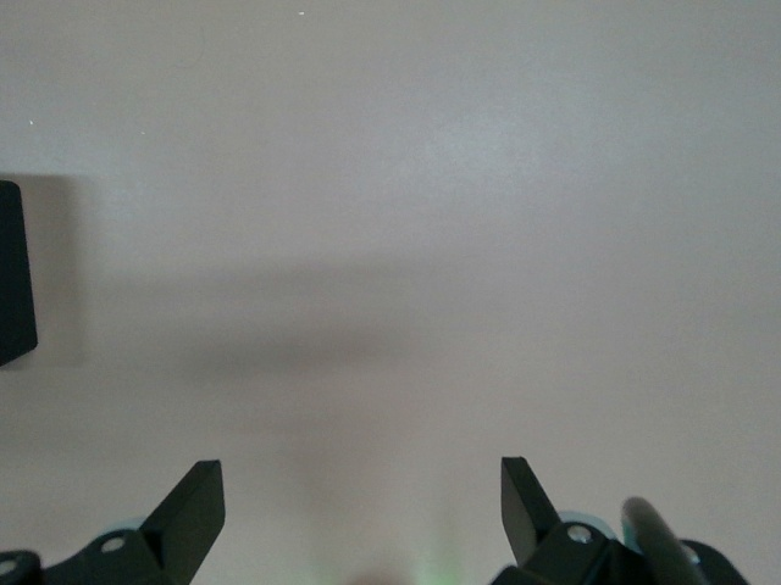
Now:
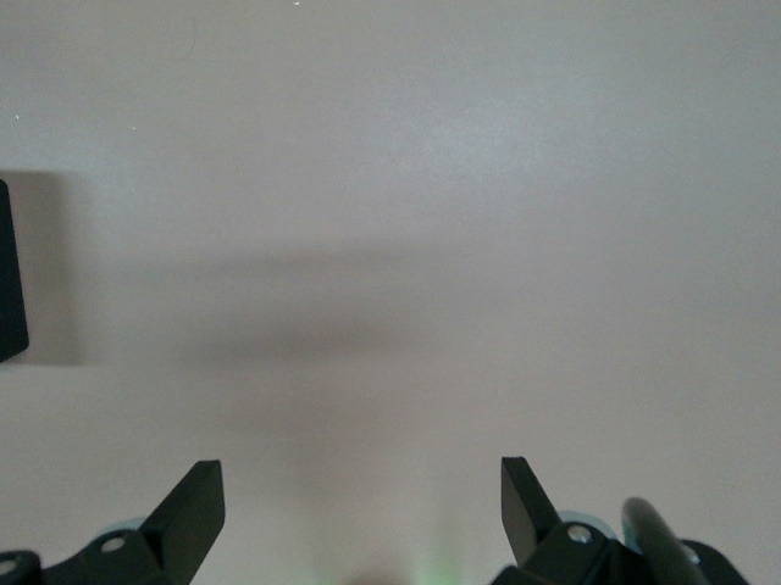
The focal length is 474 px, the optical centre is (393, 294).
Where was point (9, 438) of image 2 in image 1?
[16, 437]
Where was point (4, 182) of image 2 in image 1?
[16, 185]
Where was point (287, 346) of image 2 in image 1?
[290, 346]
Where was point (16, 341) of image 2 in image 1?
[25, 340]
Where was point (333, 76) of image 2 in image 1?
[337, 83]
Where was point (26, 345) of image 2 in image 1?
[34, 344]
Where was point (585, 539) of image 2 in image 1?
on the gripper
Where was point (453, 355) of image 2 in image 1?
[453, 354]
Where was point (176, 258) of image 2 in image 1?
[182, 260]
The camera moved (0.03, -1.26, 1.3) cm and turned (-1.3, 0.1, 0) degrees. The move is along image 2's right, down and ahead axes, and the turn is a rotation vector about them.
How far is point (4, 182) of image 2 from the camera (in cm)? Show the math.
Match in image 1: (16, 185)
Lens distortion: small
With the camera's turn undone = (16, 185) rotated by (1.3, -0.1, 0) degrees = (13, 173)
Parallax in x = 13 - 4 = 9 px, too small to triangulate
Depth by eye ≈ 56.9 cm
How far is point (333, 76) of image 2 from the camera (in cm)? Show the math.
Match in image 1: (337, 83)
Lens distortion: small
With the camera's turn undone = (337, 83) rotated by (1.3, -0.1, 0) degrees = (336, 70)
Parallax in y = 70 - 76 = -6 px, too small to triangulate
Depth by eye ≈ 54.2 cm
